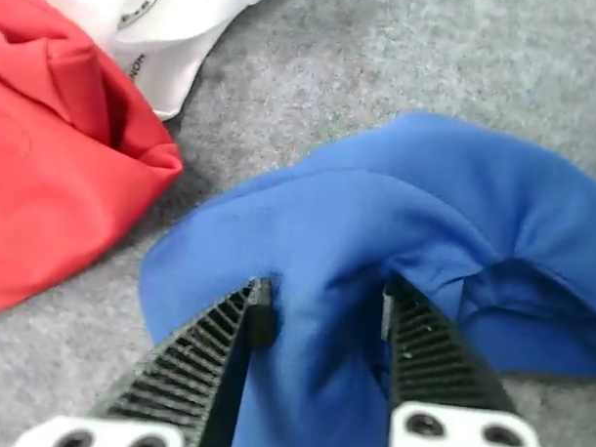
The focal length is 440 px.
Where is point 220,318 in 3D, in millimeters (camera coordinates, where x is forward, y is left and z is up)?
(113, 20, -24)

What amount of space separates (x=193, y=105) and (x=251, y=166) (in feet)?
0.116

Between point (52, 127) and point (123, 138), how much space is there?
2.1cm

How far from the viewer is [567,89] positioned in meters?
0.161

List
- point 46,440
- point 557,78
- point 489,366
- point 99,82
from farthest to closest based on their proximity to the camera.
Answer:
point 557,78
point 99,82
point 489,366
point 46,440

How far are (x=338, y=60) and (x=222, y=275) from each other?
0.094 m

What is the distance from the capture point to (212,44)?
0.177 metres

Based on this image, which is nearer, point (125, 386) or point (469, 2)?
point (125, 386)

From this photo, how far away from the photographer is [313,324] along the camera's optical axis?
0.423ft

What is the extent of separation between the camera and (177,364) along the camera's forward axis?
0.094 metres

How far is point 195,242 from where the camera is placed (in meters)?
0.151

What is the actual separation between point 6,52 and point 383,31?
127mm

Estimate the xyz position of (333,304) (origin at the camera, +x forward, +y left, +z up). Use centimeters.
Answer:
(12.9, -1.0, -2.4)

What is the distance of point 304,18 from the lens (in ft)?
0.578

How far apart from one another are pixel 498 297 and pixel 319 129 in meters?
0.086

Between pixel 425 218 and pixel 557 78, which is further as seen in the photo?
pixel 557 78

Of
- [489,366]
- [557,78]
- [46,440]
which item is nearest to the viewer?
[46,440]

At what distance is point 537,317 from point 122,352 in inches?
5.85

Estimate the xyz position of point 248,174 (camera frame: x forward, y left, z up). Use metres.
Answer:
(0.173, 0.019, 0.019)

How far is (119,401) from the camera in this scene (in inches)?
3.28

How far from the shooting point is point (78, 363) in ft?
0.576

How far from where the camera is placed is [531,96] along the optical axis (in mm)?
162

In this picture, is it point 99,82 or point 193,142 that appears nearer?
point 99,82
